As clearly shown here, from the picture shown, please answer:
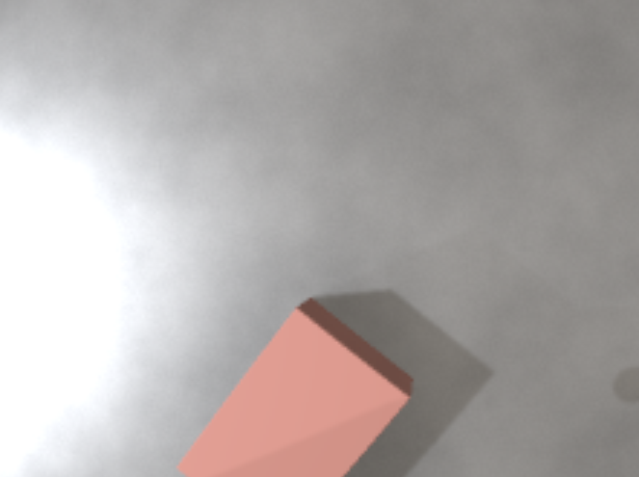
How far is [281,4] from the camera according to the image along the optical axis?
22.2cm

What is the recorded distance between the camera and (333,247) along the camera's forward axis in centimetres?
22.2

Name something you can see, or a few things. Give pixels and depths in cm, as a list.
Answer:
- block (299, 420): 20.0 cm

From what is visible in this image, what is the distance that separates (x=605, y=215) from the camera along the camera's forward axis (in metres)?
0.206

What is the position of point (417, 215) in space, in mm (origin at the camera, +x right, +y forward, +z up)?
(33, 217, 8)

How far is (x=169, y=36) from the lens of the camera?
0.230 m

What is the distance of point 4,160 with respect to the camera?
243 millimetres

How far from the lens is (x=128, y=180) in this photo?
0.234 metres

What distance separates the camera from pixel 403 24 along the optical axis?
0.216 meters

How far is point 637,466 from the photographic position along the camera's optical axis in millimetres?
207
